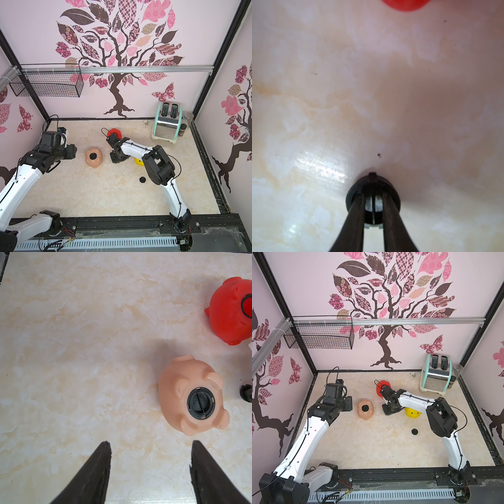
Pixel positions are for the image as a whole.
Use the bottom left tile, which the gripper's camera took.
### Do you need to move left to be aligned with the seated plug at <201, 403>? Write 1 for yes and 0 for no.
0

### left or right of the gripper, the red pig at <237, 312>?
right

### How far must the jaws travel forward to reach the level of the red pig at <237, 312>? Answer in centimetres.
22.7

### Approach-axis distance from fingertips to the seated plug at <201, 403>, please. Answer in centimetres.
11.6

